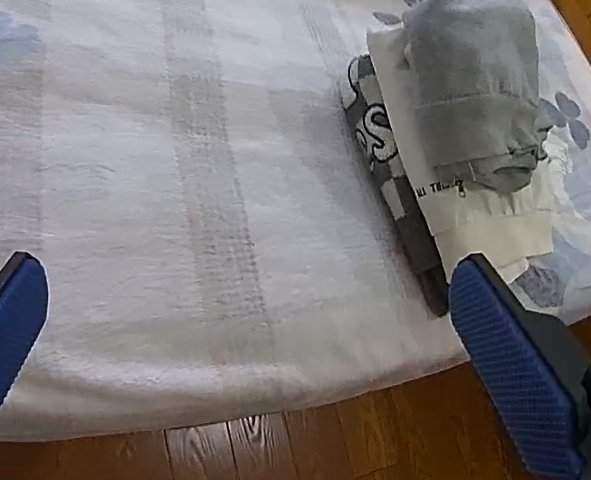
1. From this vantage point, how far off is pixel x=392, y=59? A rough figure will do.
63cm
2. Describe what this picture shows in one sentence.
A small stack of folded fabric items sits on a pale striped cover near its edge, with two blue gripper fingers in the foreground and brown wood below.
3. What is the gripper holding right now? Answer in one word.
Nothing
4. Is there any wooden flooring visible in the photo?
Yes, brown wooden flooring is visible.
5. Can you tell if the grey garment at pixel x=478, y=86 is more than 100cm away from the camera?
no
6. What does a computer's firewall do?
It monitors network traffic and blocks connections that its rules don't allow.
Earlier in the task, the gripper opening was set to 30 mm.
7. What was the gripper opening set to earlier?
It was 30 mm.
